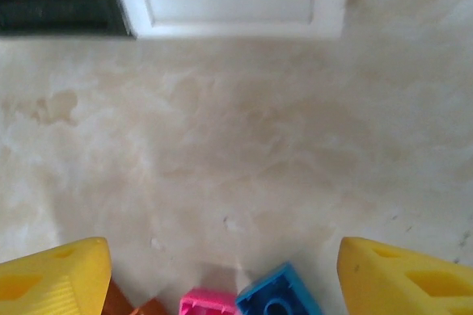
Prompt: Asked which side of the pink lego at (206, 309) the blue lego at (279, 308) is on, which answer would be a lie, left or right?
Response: left

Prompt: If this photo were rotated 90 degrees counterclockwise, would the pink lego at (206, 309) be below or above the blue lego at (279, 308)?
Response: below

